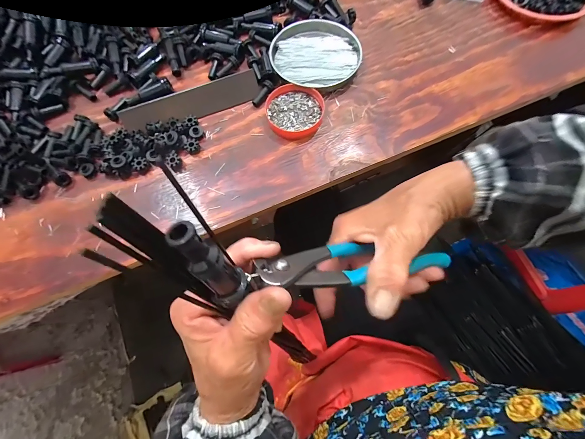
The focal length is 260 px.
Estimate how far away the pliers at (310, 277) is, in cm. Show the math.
Edges: (255, 268), (450, 260)
True size across the view: about 15.0 cm
Size in pixels = sqrt((450 - 255)^2 + (268 - 260)^2) = 195 px
Distance from the camera = focal length * true size / size in pixels = 260 * 15.0 / 195 = 20.0 cm
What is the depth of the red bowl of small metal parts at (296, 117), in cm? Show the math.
Edges: (266, 111), (324, 111)
True size across the view: about 8.1 cm
Size in pixels = 324 - 266 = 58 px
Distance from the camera = focal length * true size / size in pixels = 260 * 8.1 / 58 = 36.3 cm
